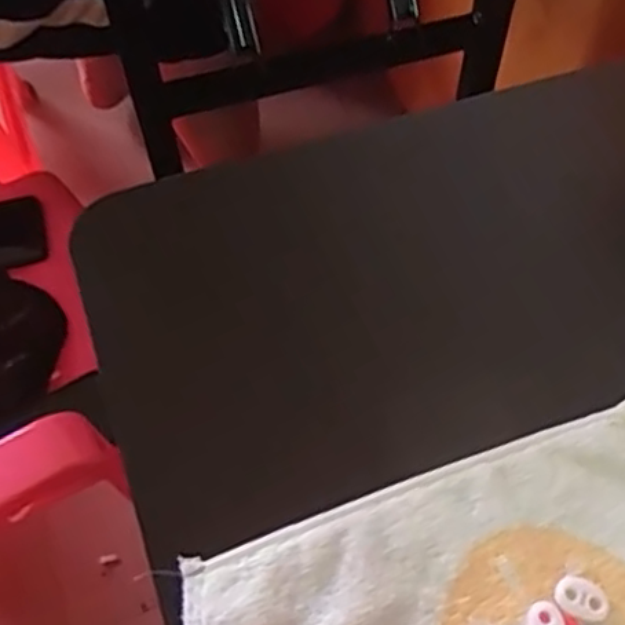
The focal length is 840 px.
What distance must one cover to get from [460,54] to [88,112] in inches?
32.61

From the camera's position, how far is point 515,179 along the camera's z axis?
1.686 ft

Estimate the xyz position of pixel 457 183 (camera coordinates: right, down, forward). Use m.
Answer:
(0.090, -0.080, 0.507)

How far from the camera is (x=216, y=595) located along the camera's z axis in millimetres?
350

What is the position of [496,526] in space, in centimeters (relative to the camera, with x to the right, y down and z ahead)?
(8.0, 9.1, 35.8)

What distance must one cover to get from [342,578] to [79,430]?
361mm

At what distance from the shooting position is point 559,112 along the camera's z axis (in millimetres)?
488

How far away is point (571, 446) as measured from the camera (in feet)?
1.225

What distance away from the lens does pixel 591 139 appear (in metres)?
0.503

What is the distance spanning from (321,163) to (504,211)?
134 millimetres

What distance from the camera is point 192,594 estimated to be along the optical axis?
35.3 cm

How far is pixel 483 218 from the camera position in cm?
52.8

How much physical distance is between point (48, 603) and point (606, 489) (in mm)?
654

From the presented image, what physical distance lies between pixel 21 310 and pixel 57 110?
2.182 feet

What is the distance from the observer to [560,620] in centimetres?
33.7

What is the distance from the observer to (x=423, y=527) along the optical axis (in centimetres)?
36.0

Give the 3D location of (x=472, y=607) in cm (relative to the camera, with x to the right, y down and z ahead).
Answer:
(6.7, 12.0, 34.5)
